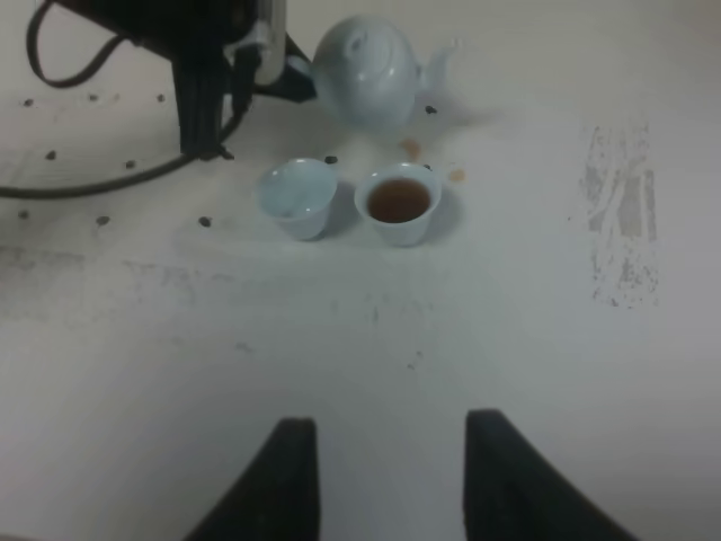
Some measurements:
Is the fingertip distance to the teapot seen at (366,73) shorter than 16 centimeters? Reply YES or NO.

NO

